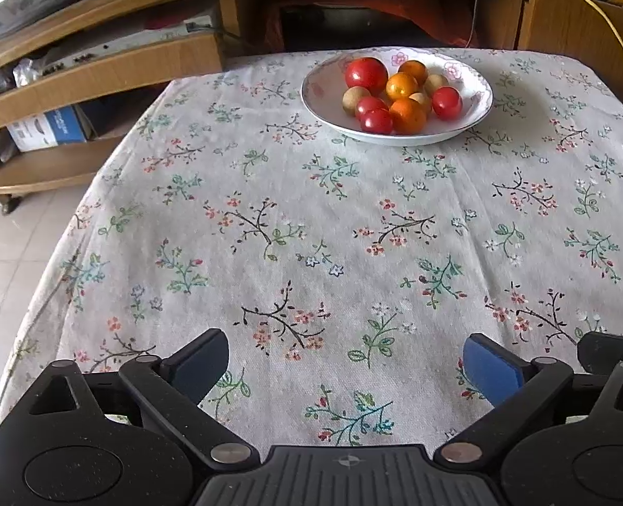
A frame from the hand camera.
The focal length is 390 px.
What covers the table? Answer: A floral tablecloth
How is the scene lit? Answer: Soft, fairly even light
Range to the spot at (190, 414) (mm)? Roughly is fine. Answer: 74 mm
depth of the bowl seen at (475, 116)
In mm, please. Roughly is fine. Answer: 315 mm
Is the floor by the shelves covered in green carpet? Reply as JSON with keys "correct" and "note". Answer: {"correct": false, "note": "The floor by the shelves is pale tile, not green carpet."}
